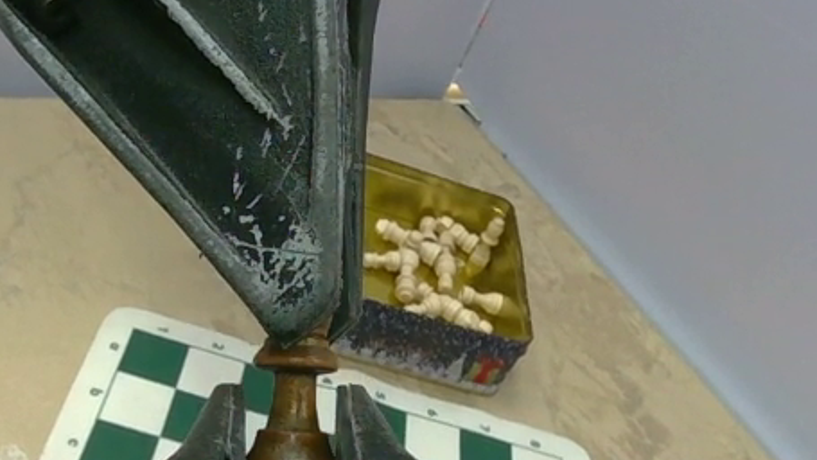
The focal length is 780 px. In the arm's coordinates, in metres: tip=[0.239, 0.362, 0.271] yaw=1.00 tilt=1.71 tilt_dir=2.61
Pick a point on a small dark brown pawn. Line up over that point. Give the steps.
Small dark brown pawn: pixel (289, 459)
Where the gripper would land: (293, 399)
Error right in the image ≈ -0.003 m
Error up in the image ≈ -0.022 m
Image right, in the arm's axes = (cos(yaw), sin(yaw)) = (cos(1.00), sin(1.00)) = (0.540, 0.841)
Image up, in the arm's axes = (-sin(yaw), cos(yaw)) = (-0.841, 0.540)
Move = error right × image right + error up × image up = -0.003 × (0.540, 0.841) + (-0.022) × (-0.841, 0.540) = (0.017, -0.014) m
Goal = tip + move = (0.239, 0.362) + (0.017, -0.014) = (0.256, 0.348) m
Length of the move = √(0.017² + (-0.014)²) = 0.022 m
Lined up to begin with (within 0.02 m)? 0.022 ≥ 0.02, so no
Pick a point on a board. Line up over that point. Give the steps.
Board: pixel (157, 365)
Where the gripper would land: (293, 399)
Error right in the image ≈ -0.022 m
Error up in the image ≈ 0.233 m
Image right, in the arm's axes = (cos(yaw), sin(yaw)) = (cos(1.00), sin(1.00)) = (0.540, 0.841)
Image up, in the arm's axes = (-sin(yaw), cos(yaw)) = (-0.841, 0.540)
Move = error right × image right + error up × image up = -0.022 × (0.540, 0.841) + 0.233 × (-0.841, 0.540) = (-0.208, 0.107) m
Goal = tip + move = (0.239, 0.362) + (-0.208, 0.107) = (0.031, 0.469) m
Length of the move = √((-0.208)² + 0.107²) = 0.234 m
Lined up to begin with (within 0.02 m)? 0.234 ≥ 0.02, so no
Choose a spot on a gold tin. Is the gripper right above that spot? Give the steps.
Gold tin: pixel (458, 356)
Where the gripper would land: (293, 399)
Error right in the image ≈ 0.172 m
Error up in the image ≈ 0.264 m
Image right, in the arm's axes = (cos(yaw), sin(yaw)) = (cos(1.00), sin(1.00)) = (0.540, 0.841)
Image up, in the arm's axes = (-sin(yaw), cos(yaw)) = (-0.841, 0.540)
Move = error right × image right + error up × image up = 0.172 × (0.540, 0.841) + 0.264 × (-0.841, 0.540) = (-0.129, 0.287) m
Goal = tip + move = (0.239, 0.362) + (-0.129, 0.287) = (0.110, 0.649) m
Length of the move = √((-0.129)² + 0.287²) = 0.315 m
Lined up (within 0.02 m)? 0.315 ≥ 0.02, so no
